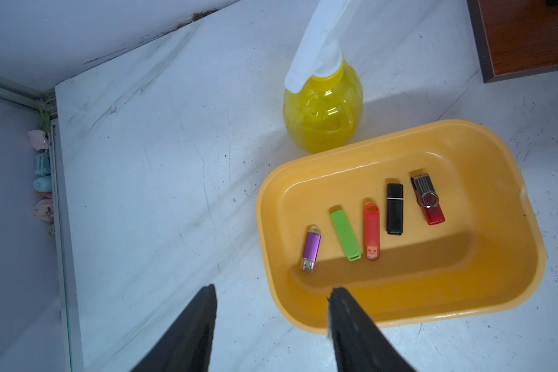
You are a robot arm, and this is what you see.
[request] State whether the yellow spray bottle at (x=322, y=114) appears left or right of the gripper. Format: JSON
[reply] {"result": "right"}
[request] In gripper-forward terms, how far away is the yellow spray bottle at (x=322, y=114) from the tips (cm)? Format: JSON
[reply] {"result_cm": 14.6}
